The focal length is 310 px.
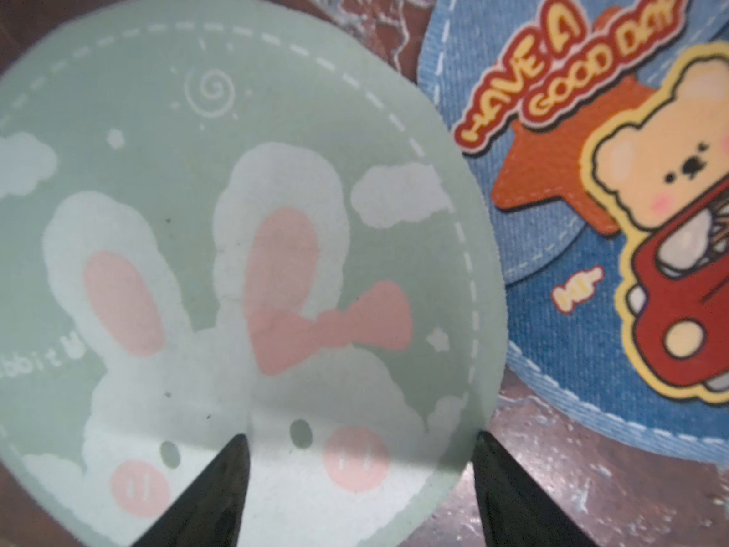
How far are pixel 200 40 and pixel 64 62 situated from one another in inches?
1.65

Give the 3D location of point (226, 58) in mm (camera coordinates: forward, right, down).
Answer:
(83, -38, -55)

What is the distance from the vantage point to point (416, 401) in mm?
95

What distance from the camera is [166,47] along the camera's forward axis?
83 mm

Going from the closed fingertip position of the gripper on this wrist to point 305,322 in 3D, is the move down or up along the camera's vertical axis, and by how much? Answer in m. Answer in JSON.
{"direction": "up", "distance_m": 0.036}

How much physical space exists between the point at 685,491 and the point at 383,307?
0.107 m

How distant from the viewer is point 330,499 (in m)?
0.101

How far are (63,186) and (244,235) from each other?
0.192 ft

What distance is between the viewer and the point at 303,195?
0.284 feet

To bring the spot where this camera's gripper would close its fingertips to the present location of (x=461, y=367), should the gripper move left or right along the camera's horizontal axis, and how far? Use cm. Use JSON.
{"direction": "right", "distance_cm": 3.0}

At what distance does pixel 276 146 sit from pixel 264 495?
0.104 m

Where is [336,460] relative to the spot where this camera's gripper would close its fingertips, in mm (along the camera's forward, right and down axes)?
(3, -7, 6)

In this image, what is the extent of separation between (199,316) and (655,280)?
13.1 cm

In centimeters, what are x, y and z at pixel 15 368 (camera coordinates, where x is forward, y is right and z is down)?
(10.1, -11.8, 3.0)

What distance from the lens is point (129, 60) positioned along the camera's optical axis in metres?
0.085

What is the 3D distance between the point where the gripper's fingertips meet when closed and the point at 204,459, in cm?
5.3

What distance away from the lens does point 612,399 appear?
90mm

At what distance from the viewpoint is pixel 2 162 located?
92mm

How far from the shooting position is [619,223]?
8.3 centimetres

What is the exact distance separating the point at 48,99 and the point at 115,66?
0.024 metres

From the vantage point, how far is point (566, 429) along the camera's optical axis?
0.095m

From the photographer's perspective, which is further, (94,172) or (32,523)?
(32,523)

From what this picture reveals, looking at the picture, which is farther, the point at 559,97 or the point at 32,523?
the point at 32,523

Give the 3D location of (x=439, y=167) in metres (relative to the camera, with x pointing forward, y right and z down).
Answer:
(0.080, 0.020, -0.026)
